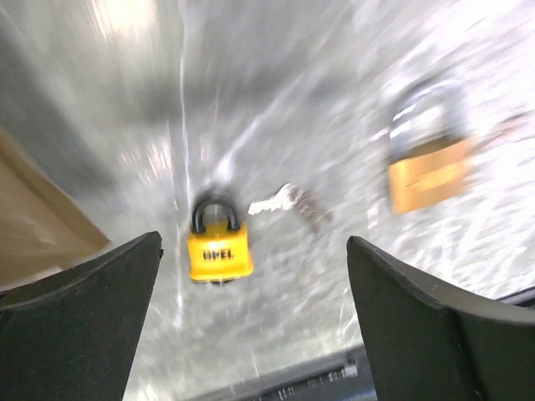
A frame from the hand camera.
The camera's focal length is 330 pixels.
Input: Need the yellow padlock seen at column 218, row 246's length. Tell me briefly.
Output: Around 6.7cm, longest side.
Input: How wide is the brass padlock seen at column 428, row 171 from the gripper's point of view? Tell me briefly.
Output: 6.4cm, roughly.
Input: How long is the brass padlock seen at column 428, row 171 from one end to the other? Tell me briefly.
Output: 10.3cm end to end.
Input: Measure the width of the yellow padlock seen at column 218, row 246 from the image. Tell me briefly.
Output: Just about 4.3cm.
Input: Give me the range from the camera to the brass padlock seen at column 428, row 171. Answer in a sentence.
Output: That's 25.9cm.
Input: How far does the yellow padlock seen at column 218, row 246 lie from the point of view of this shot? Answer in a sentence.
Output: The camera is 23.9cm from the yellow padlock seen at column 218, row 246.
